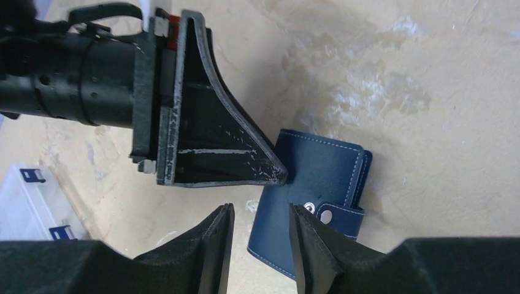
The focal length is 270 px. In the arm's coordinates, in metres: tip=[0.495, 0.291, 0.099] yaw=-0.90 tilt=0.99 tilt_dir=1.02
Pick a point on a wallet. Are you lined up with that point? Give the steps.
Wallet: at (327, 162)
Where the gripper would land if lowered straight down: (308, 208)
Offset right in the image: about 0.026 m
Offset up in the image: about 0.033 m
Image right, in the arm's axes = (cos(yaw), sin(yaw)) = (cos(-0.90), sin(-0.90)) = (0.622, -0.783)
Image up, in the arm's axes = (-sin(yaw), cos(yaw)) = (0.783, 0.622)
Move = offset right * image right + offset up * image up = 0.026 * (0.622, -0.783) + 0.033 * (0.783, 0.622) = (0.042, 0.000) m
Goal = tip + move = (0.495, 0.291) + (0.042, 0.000) = (0.537, 0.291) m
Length of the move = sqrt(0.042^2 + 0.000^2) = 0.042 m
Lined up (within 0.02 m)? 0.042 >= 0.02, so no
